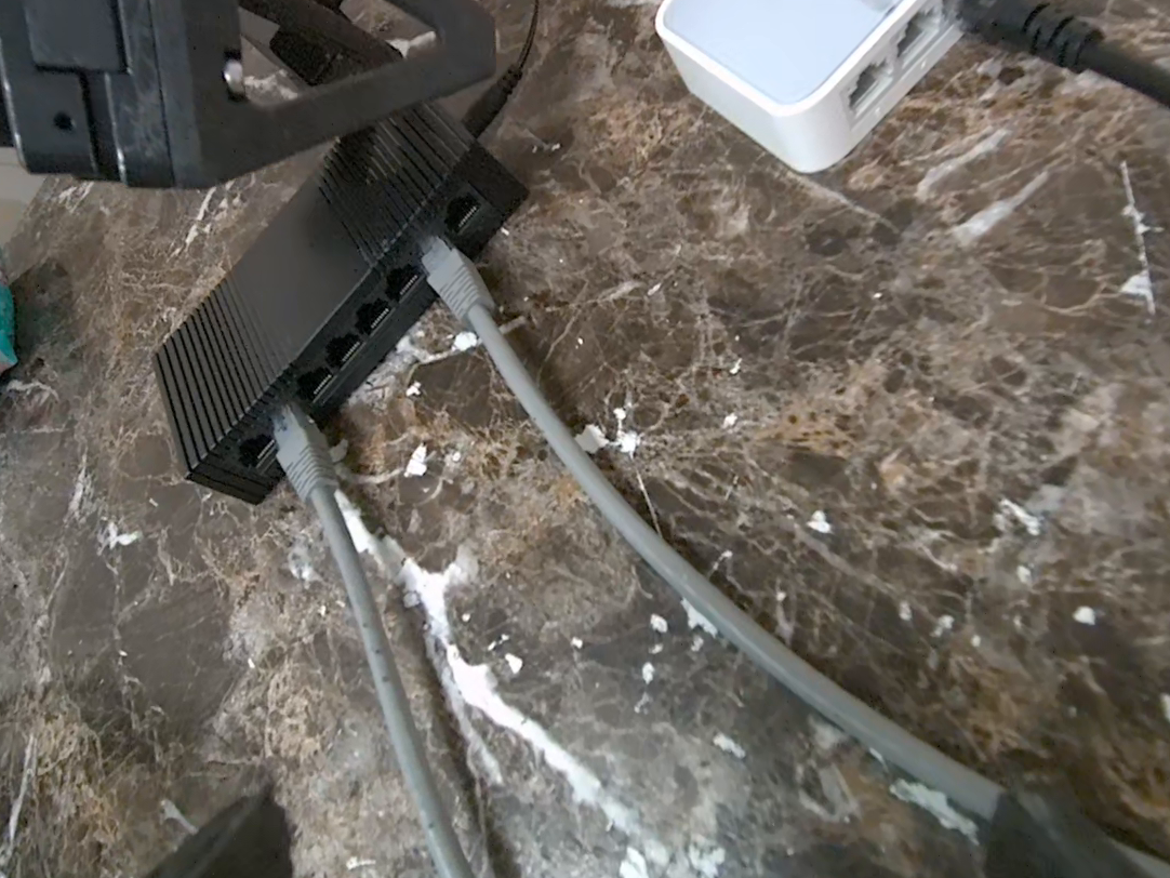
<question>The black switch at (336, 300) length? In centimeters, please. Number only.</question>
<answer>14.1</answer>
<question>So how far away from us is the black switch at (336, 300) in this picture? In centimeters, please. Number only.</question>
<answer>23.4</answer>
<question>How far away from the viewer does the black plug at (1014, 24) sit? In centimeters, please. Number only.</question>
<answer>16.5</answer>
